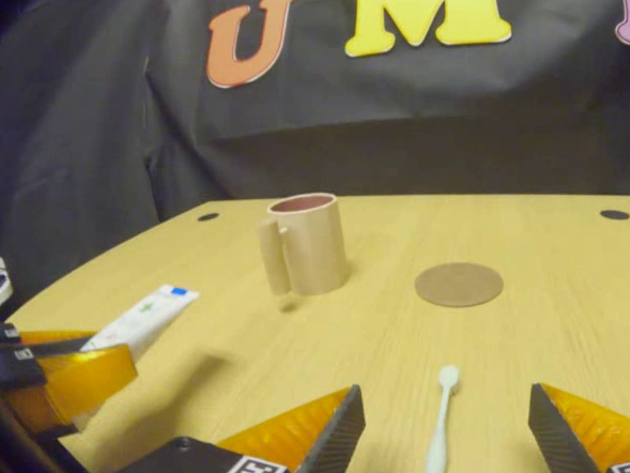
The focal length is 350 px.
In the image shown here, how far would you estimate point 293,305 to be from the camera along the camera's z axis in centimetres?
34.9

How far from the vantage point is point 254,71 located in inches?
32.67

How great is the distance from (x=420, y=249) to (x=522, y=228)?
0.159m

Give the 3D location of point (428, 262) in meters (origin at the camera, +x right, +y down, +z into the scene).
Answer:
(0.129, 0.035, 0.377)

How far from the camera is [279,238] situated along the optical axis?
332mm

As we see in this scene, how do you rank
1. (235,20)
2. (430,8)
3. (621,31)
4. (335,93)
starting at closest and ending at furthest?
(621,31) → (430,8) → (335,93) → (235,20)

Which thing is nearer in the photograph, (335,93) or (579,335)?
(579,335)

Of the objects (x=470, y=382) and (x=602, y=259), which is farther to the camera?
(x=602, y=259)

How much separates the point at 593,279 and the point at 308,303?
294mm

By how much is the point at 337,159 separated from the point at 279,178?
0.168 meters

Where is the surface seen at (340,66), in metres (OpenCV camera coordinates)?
(0.023, -0.426, 0.692)

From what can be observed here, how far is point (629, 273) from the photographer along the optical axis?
24.1cm

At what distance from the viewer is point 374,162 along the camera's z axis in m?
0.717

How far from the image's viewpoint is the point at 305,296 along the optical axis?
1.185ft

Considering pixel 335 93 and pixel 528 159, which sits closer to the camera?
pixel 528 159

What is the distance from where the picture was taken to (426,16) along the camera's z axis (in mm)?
561

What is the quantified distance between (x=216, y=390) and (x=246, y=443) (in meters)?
0.163

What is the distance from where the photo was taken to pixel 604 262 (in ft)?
0.906

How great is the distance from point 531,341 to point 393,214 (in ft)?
1.315

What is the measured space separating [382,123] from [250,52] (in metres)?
0.483

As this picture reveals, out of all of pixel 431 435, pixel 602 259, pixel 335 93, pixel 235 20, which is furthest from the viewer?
pixel 235 20

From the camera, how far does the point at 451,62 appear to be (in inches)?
22.20

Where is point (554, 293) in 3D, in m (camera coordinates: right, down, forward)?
(0.216, 0.063, 0.256)
